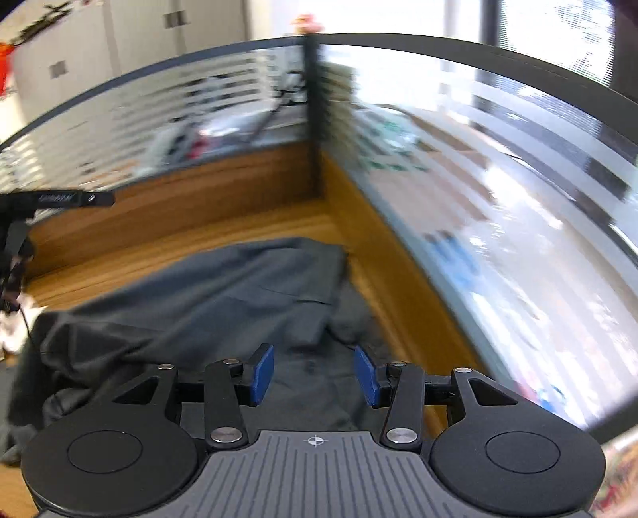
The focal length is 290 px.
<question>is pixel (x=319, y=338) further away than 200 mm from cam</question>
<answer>yes</answer>
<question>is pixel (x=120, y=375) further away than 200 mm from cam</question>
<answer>yes</answer>
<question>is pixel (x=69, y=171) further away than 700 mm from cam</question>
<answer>no</answer>
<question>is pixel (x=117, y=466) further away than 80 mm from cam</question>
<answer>no</answer>
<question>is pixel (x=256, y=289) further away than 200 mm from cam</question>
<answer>yes</answer>
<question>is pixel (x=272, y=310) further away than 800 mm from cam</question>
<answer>no</answer>
